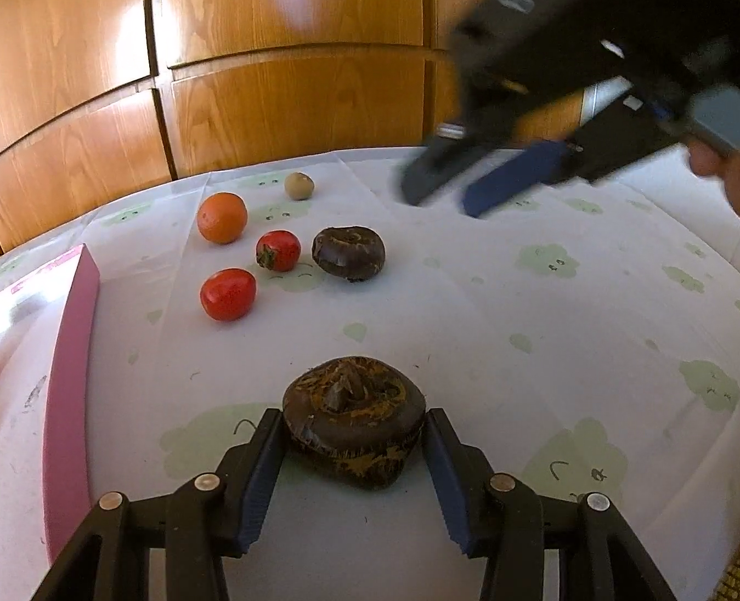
distance the point at column 258, row 256 and the point at column 223, row 138
Use cm. Leave out the unit.
Answer:
30.9
How far from the camera would you say the point at column 223, row 138 is in cm? Leave out the unit.
Answer:
39.2
Estimate depth: the point at column 380, row 419. Use cm. Leave out the unit.
Answer:
9.6
